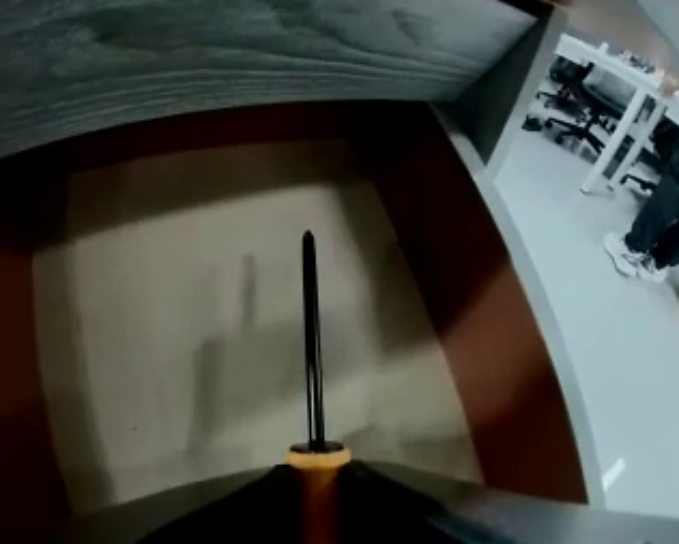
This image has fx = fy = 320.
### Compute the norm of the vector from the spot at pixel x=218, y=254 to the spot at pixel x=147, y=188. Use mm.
49

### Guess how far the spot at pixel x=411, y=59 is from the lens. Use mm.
98

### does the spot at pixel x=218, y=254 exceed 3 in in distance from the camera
yes

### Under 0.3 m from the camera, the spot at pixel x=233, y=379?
yes

